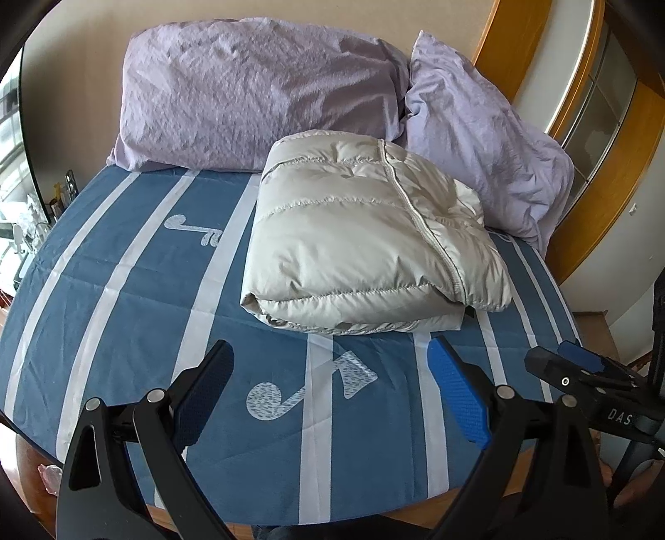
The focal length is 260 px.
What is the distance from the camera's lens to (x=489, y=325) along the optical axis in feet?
1.134

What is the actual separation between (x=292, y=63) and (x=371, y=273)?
397 millimetres

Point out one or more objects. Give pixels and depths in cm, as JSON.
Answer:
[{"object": "bed", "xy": [125, 316], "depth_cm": 21.4}, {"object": "pillows", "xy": [258, 92], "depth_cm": 34.1}, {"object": "jacket", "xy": [366, 245], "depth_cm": 20.7}]

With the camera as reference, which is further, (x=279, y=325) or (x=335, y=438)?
(x=279, y=325)

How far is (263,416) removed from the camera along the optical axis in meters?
0.201

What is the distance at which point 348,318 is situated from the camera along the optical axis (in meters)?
0.209

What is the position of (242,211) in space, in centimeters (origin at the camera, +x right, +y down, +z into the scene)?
(-13.5, -9.3, 36.8)

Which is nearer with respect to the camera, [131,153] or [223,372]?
[223,372]

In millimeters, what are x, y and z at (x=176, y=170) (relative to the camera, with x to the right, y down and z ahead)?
(-293, -192, 394)

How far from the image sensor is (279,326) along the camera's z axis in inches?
10.03

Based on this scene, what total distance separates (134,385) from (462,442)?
35.6 centimetres

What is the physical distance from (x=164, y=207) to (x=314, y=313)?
30.7 cm

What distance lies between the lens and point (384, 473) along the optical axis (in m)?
0.187

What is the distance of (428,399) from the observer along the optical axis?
0.817 feet

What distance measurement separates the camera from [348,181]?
0.824 feet

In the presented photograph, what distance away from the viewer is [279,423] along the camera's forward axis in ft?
0.661

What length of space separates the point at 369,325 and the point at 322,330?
0.049 m
